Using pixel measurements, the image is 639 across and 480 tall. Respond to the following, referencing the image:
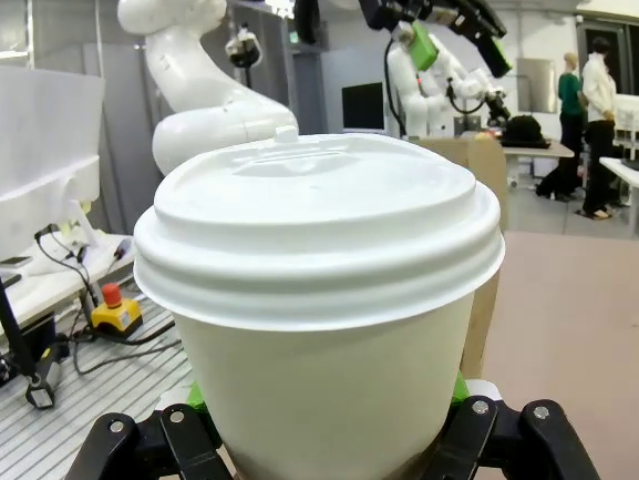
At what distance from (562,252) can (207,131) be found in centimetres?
59.6

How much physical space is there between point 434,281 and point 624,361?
392 millimetres

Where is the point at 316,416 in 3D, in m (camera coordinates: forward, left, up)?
(0.075, 0.001, -0.035)

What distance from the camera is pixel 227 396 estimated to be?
0.080 metres

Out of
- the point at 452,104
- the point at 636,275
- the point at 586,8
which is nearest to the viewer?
the point at 636,275

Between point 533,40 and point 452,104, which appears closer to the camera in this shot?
point 452,104

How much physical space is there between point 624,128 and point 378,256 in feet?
16.474

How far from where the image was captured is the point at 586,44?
4.543m

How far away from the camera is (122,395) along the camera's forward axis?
0.554m

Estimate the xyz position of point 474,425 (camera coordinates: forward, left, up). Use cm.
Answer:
(9.0, -4.0, -4.7)

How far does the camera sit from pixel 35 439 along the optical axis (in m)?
0.440

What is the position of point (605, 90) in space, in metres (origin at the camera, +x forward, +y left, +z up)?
(2.959, -2.702, 1.418)

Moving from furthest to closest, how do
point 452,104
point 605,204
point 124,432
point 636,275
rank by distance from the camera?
point 605,204 → point 452,104 → point 636,275 → point 124,432

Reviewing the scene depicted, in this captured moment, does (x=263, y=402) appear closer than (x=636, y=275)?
Yes

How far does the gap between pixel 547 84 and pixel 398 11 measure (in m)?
6.113

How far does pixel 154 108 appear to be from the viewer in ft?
11.966

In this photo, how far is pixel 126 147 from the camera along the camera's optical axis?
342.3 centimetres

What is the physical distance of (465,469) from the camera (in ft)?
0.254

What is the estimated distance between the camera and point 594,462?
21.4 centimetres

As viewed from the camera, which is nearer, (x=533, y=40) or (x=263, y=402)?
(x=263, y=402)

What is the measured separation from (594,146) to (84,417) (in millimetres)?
4272

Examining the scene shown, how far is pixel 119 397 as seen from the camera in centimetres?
55.2

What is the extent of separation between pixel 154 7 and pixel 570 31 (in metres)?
6.294
